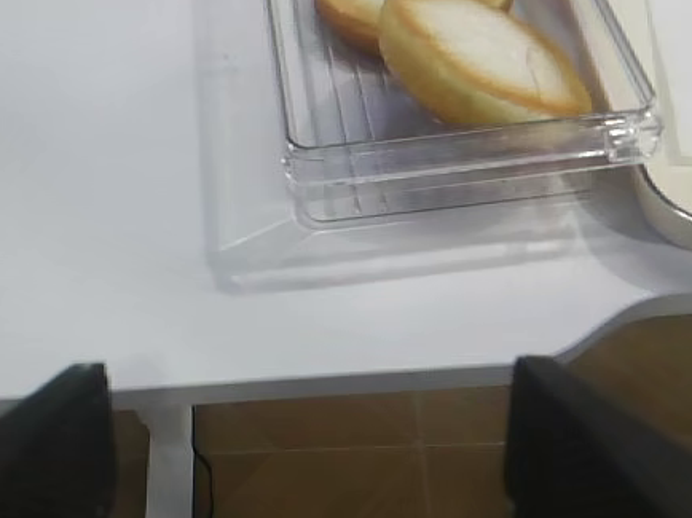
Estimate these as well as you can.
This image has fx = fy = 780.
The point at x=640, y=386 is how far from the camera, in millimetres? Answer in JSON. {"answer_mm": 1190}
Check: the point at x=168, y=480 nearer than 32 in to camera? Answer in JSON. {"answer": false}
